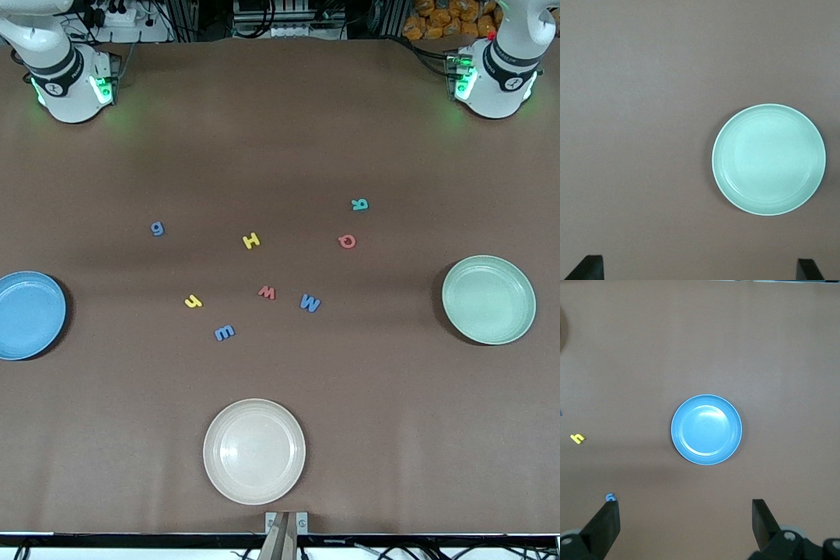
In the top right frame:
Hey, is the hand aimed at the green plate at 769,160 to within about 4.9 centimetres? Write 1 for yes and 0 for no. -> 0
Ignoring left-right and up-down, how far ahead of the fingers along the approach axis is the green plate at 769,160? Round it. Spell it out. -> Forty-three centimetres.
